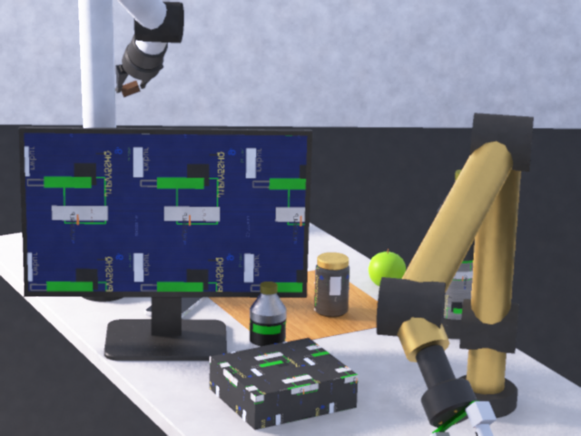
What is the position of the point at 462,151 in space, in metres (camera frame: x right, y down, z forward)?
(0.689, -0.267, 6.492)

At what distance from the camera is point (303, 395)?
8.719 ft

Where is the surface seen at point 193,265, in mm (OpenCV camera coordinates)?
(-173, 85, 2902)

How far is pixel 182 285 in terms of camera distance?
2914 mm

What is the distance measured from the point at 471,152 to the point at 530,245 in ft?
10.030

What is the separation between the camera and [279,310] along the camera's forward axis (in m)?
2.824

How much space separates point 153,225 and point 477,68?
4.039 metres

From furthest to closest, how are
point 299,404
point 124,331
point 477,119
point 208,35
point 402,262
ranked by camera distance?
point 208,35, point 402,262, point 124,331, point 299,404, point 477,119

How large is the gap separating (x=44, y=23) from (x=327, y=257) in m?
3.741

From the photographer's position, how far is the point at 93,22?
2927 millimetres

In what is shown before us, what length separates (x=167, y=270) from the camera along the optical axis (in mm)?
2902

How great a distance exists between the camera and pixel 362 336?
118.15 inches

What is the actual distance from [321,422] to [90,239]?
21.52 inches

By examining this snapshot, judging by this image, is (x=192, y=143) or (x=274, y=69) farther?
(x=274, y=69)

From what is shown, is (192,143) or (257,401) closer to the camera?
(257,401)

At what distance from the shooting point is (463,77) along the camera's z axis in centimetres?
673.8

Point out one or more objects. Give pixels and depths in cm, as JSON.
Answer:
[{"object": "bottle", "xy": [267, 318], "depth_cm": 281.6}, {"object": "monitor", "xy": [164, 224], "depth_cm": 287.3}]

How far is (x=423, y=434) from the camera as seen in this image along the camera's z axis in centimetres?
263.4
